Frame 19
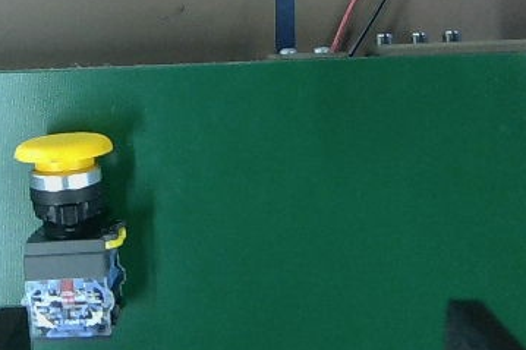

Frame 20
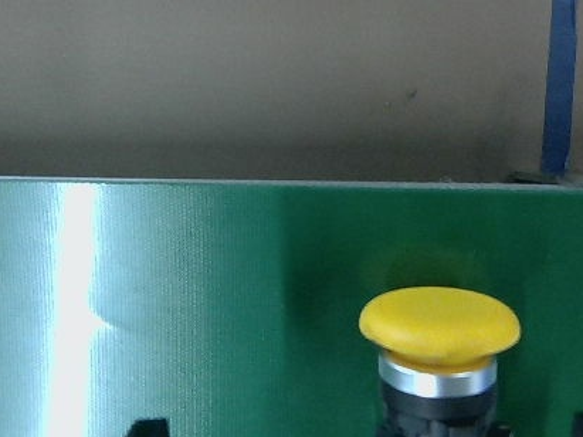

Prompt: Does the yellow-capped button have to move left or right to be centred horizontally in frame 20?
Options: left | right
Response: left

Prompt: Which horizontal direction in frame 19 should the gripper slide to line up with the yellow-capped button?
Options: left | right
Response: left

